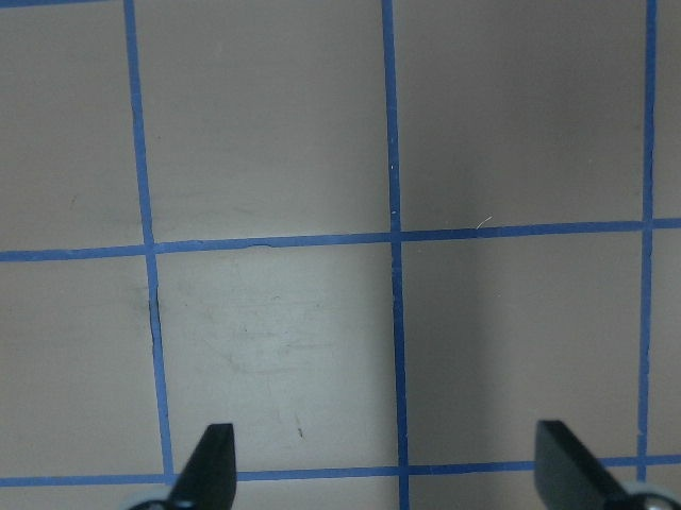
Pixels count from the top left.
Input: Give me the range from the camera to point <612, 179>. (Unit: m)
Output: approximately 0.467 metres
Input: What's the range from the camera to point <85, 138>, in m?
Output: approximately 0.472 metres
Input: For this image, is point <570, 129> less than 0.2 metres away from the camera?
Output: no
Input: How far off is point <280, 304> from whoever took this picture, in m?
Output: approximately 0.485 metres
Input: Report the depth value at point <226, 445>. (Unit: m)
Output: approximately 0.135 metres
Input: What depth would a depth sensor at the camera report for point <437, 163>, in m?
Output: approximately 0.469 metres
Input: Please report the distance between the lens and point <289, 112>. (Unit: m)
Output: approximately 0.466 metres
Input: how far between point <437, 163> and point <85, 138>
(Unit: m)
Output: approximately 0.338 metres
